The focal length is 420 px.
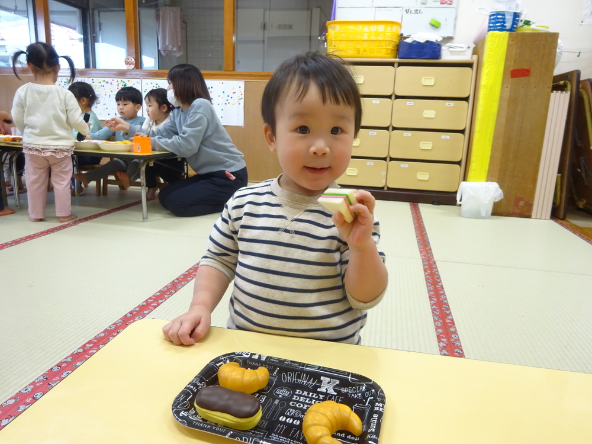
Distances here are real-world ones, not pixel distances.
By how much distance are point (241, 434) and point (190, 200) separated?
2.42 meters

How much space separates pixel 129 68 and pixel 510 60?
11.1 ft

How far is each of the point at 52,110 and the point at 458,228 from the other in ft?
8.19

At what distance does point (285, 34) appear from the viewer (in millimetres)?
4922

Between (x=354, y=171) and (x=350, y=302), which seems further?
(x=354, y=171)

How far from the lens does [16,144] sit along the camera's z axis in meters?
2.54

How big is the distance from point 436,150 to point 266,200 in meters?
3.00

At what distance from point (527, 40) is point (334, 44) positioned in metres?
1.38

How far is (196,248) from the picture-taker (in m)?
2.08

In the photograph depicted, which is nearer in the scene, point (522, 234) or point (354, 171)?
point (522, 234)

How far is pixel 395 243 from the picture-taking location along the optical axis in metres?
2.26

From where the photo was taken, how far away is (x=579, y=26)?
10.8ft

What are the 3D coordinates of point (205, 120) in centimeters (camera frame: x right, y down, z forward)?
(-57, -64, 267)

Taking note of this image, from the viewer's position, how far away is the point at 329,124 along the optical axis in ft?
1.82

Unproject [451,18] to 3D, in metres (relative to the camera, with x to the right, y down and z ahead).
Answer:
(1.28, -1.67, 3.46)

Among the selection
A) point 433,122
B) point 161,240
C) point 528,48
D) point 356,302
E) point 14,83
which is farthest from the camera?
point 14,83

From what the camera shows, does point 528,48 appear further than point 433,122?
No

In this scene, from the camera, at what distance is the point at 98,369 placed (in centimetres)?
43

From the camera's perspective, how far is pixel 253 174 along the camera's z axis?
401 cm

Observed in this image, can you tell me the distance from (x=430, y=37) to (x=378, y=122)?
0.73 meters

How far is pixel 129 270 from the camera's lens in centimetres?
175

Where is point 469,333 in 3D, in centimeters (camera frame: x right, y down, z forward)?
(55, 35, 132)

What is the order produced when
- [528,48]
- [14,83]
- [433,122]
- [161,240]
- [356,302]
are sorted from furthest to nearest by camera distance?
[14,83] > [433,122] > [528,48] > [161,240] > [356,302]
